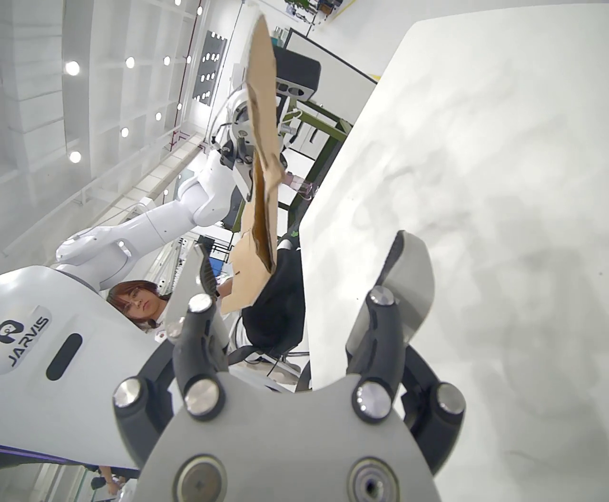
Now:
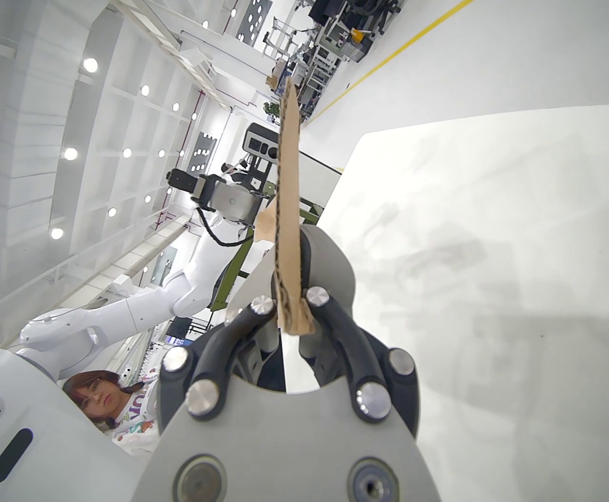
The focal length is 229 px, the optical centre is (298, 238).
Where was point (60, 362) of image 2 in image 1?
[98, 274]
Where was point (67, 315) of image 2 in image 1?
[93, 231]
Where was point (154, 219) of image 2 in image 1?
[168, 139]
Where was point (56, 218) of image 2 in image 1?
[71, 141]
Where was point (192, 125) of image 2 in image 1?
[198, 22]
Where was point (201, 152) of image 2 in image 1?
[209, 57]
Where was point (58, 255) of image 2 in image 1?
[81, 179]
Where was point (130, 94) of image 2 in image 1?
out of view
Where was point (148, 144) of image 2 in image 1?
[151, 50]
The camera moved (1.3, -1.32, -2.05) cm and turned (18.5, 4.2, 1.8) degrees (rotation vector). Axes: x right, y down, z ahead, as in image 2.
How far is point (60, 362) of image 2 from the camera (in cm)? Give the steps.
Same point in image 1: (98, 274)
Lens distortion: too large to triangulate
Depth by eye: about 40.8 cm
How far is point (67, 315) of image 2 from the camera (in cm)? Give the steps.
Same point in image 1: (93, 231)
Lens distortion: too large to triangulate
Depth by eye: about 44.0 cm
